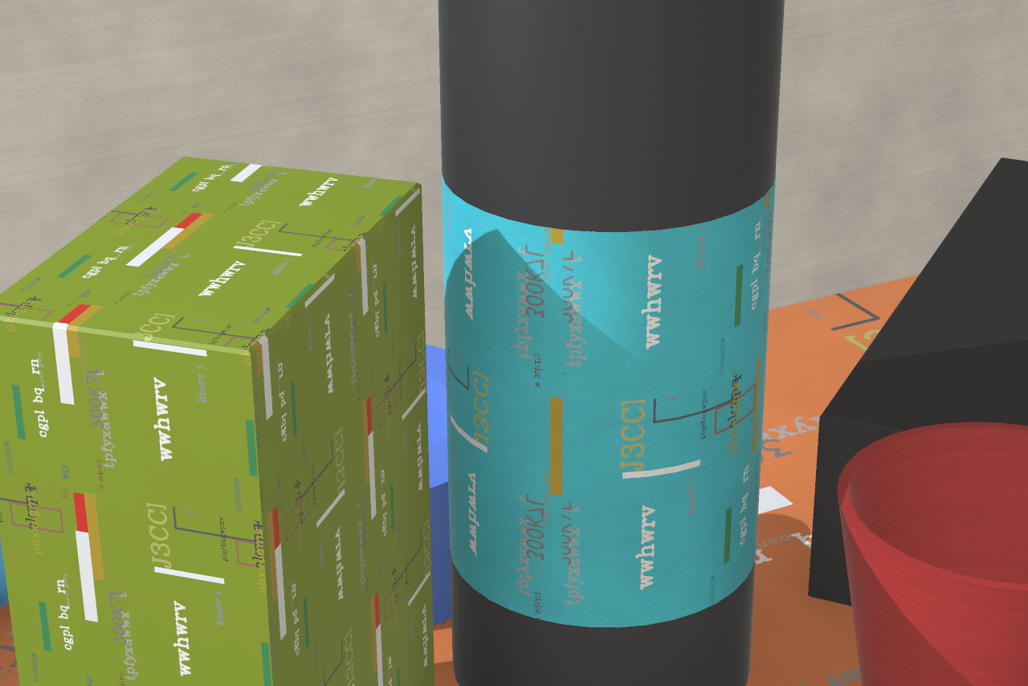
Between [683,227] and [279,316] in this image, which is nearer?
[279,316]

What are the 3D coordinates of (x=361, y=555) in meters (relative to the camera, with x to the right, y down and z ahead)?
(-0.037, 0.052, 0.501)

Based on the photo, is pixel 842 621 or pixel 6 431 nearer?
pixel 6 431

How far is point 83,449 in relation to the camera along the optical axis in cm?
44.5

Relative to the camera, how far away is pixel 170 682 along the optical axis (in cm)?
46.6

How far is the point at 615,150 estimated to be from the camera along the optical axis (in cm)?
49.8

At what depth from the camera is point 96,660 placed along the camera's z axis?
0.470 meters

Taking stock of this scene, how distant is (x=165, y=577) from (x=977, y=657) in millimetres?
205

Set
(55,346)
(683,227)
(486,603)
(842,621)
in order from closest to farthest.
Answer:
(55,346) < (683,227) < (486,603) < (842,621)

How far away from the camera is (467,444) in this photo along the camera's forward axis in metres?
0.556

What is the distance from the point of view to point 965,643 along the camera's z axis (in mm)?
516

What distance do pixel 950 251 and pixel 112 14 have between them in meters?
0.437

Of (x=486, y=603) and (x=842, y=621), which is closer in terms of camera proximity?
(x=486, y=603)

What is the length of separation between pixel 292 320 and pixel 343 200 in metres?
0.064

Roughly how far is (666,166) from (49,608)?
179 millimetres

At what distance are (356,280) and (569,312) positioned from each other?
0.218ft

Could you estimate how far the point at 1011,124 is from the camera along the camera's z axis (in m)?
1.267

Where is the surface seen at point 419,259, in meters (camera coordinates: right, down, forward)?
(-0.024, -0.021, 0.514)

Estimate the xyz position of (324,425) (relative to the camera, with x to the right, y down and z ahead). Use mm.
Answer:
(-43, 19, 466)

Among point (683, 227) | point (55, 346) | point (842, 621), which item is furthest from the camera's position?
point (842, 621)

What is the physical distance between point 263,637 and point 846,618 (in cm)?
24.0

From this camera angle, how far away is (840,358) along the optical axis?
0.796 meters

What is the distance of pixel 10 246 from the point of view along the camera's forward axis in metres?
0.990
